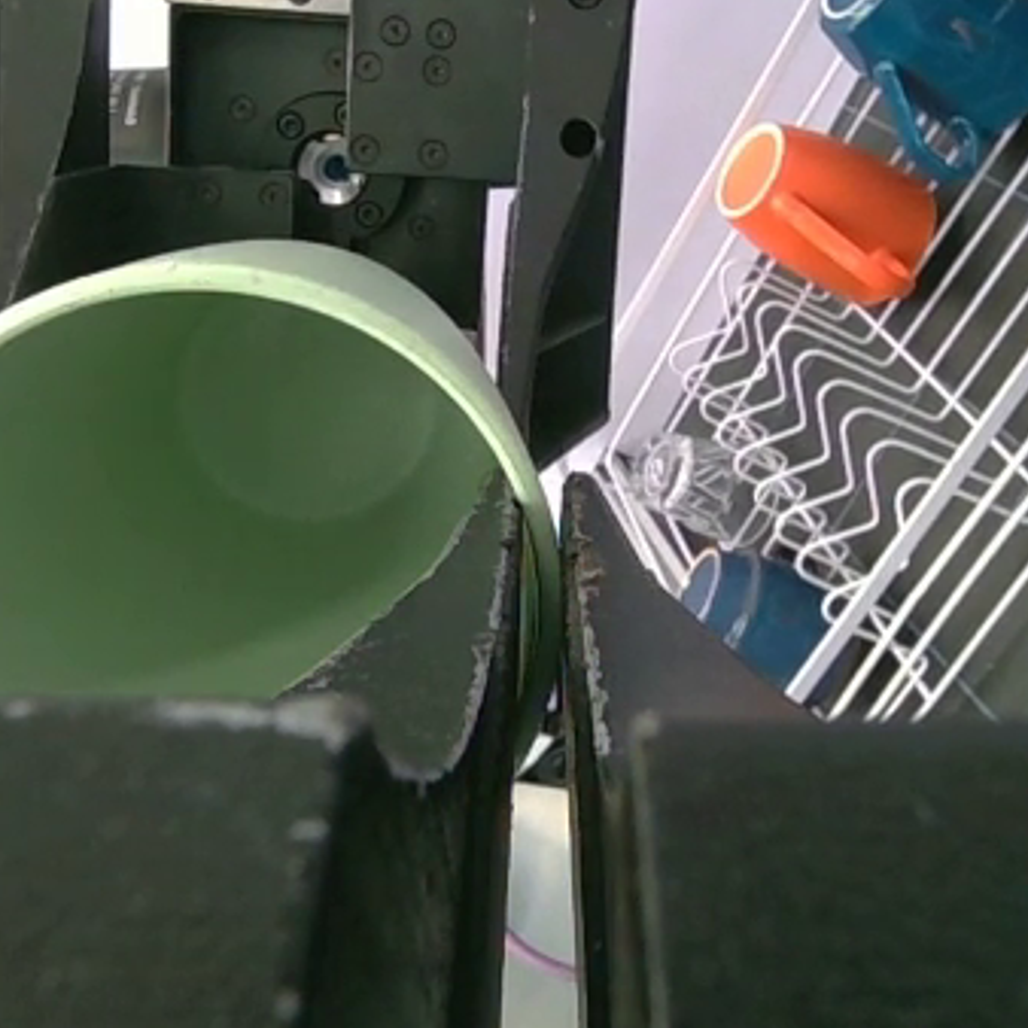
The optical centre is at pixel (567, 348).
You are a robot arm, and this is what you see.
Query: Output the position of the pale green tumbler relative to the camera: x, y, z in centimetres, axes x right, y down, z forward.
Result: (-5.7, 1.7, 18.7)
